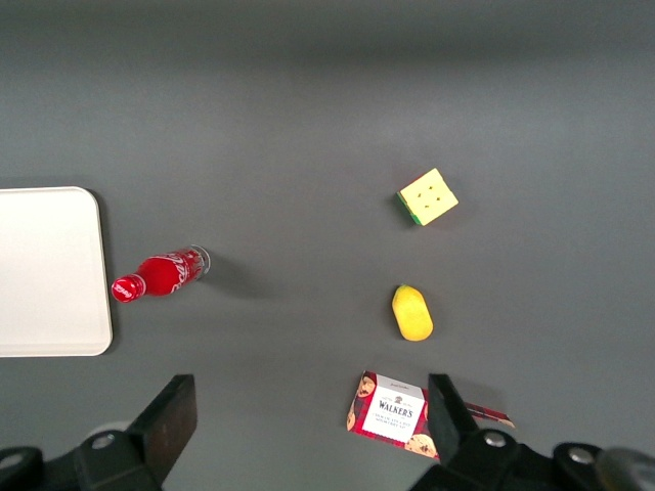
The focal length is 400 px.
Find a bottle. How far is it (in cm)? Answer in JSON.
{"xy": [163, 275], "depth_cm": 47.9}
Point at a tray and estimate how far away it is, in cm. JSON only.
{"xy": [45, 271], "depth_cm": 61.1}
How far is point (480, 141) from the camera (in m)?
0.57
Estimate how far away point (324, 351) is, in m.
0.61
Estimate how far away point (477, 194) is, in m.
0.58
